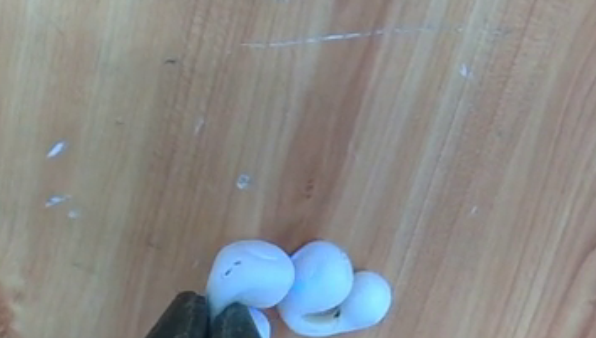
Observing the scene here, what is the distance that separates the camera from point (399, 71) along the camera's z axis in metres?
0.164

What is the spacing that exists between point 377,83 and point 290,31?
0.024 metres

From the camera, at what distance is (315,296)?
0.527 ft

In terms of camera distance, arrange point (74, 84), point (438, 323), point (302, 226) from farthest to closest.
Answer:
1. point (438, 323)
2. point (302, 226)
3. point (74, 84)

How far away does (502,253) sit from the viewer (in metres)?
0.191

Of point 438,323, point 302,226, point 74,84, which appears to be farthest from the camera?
point 438,323

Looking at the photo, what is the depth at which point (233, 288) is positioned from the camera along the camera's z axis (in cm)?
14.0

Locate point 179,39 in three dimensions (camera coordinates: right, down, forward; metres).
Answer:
(-0.024, -0.026, 0.145)

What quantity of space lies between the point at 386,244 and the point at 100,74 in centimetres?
8.0

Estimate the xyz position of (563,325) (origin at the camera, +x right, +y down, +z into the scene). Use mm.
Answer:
(75, 45, 207)

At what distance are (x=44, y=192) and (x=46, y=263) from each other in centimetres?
1.6

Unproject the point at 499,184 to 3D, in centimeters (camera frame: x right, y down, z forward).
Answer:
(4.9, 0.4, 18.4)

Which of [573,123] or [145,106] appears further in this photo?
[573,123]

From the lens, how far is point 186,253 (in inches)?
6.27

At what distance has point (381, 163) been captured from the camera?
17.0 cm

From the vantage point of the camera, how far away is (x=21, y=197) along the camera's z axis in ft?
0.467

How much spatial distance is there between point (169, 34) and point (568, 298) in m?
0.133

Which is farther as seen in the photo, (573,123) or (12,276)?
(573,123)

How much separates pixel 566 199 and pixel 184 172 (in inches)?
4.02

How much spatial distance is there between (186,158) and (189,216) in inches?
0.51

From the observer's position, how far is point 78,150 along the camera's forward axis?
0.144 metres

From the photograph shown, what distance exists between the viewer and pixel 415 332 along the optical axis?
0.189 meters
